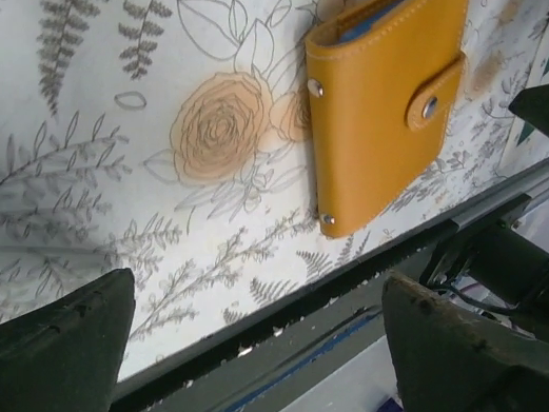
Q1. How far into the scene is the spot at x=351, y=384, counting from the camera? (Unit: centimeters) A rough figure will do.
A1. 49 centimeters.

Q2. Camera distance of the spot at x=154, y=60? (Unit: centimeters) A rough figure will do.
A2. 12 centimeters.

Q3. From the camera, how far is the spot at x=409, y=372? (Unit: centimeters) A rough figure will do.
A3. 12 centimeters.

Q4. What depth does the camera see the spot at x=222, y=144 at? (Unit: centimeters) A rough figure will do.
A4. 15 centimeters.

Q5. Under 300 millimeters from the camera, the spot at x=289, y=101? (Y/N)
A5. Y.

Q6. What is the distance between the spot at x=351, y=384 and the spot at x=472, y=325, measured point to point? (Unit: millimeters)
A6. 434 millimeters.

